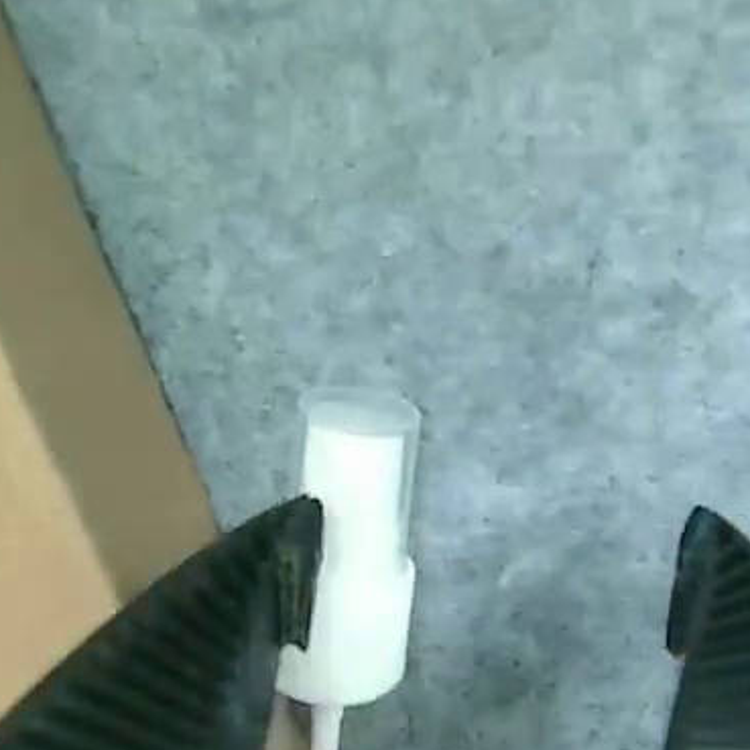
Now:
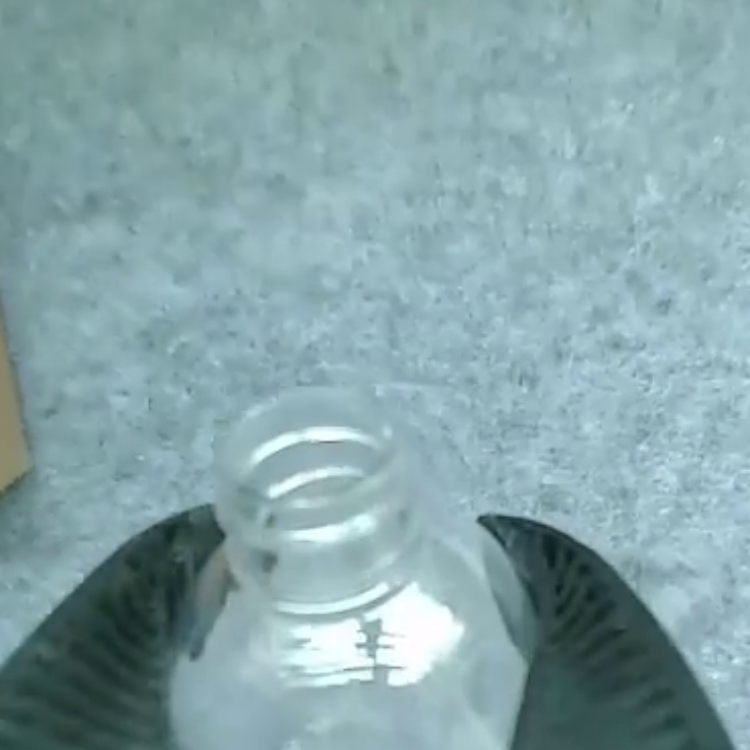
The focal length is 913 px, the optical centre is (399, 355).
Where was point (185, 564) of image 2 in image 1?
on the gripper
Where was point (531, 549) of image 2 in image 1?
on the gripper
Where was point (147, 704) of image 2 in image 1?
on the gripper
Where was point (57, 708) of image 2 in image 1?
on the gripper
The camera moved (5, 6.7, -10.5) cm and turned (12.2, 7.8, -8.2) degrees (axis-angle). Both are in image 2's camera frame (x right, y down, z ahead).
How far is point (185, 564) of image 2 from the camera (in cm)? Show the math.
Match in image 1: it moves with the camera, so can't triangulate
Depth ≈ 10.9 cm
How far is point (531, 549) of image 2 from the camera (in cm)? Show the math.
Match in image 1: it moves with the camera, so can't triangulate
Depth ≈ 11.2 cm
